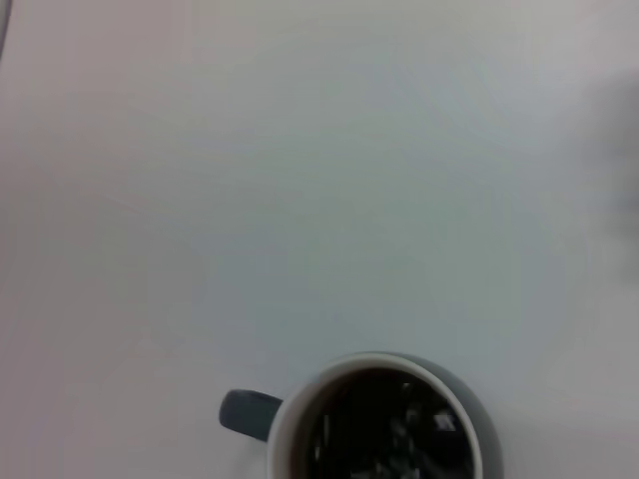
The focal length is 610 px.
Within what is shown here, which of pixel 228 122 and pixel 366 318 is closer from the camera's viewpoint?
pixel 366 318

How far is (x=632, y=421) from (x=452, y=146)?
0.16 metres

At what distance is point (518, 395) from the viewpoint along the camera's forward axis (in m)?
0.29

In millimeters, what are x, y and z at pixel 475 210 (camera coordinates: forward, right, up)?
(326, 87, 17)

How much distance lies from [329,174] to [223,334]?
111 mm

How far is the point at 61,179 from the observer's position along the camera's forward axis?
1.342 ft

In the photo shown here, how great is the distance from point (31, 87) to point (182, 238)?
0.18m

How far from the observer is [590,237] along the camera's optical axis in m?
0.31

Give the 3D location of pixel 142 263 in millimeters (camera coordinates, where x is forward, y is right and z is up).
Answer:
(373, -104, -13)

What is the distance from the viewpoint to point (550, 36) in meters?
0.34

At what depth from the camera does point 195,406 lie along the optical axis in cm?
33.7

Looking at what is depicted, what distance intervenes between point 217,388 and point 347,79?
0.20 meters

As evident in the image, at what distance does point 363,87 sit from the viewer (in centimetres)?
36.7

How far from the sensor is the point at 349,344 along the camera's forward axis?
32.4 cm

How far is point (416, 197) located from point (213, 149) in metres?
0.13

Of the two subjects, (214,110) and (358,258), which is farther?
(214,110)

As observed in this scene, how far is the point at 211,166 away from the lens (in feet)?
1.25

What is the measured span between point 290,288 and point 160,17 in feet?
0.73

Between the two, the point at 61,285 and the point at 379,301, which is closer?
the point at 379,301

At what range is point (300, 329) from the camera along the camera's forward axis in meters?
0.33

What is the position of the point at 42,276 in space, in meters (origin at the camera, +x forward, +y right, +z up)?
(0.390, -0.172, -0.022)
